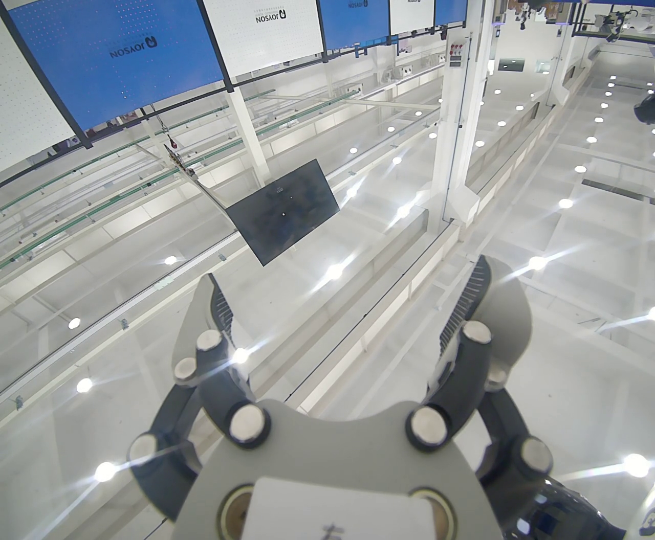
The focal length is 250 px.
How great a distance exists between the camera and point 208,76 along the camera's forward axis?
2327 mm

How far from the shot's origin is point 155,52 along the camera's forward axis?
1989mm

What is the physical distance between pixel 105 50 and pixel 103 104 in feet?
1.394

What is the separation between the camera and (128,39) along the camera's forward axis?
182.4 cm

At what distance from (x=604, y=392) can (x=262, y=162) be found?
609.9 cm

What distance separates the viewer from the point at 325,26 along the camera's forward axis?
280.1 centimetres

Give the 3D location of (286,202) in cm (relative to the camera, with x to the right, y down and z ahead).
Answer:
(-58.8, -73.2, 311.1)

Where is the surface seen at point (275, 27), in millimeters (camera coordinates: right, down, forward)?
(-632, -2465, 2448)

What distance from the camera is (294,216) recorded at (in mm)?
3189

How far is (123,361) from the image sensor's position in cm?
443.3

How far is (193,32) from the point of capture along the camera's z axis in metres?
2.074

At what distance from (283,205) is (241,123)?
1023 mm

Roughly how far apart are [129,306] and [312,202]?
3204 millimetres

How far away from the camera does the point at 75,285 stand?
5138mm

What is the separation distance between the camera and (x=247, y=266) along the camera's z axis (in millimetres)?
6364

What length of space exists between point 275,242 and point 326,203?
0.899 metres

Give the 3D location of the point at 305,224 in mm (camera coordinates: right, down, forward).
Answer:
(-370, -475, 3272)

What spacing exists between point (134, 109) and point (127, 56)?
16.75 inches
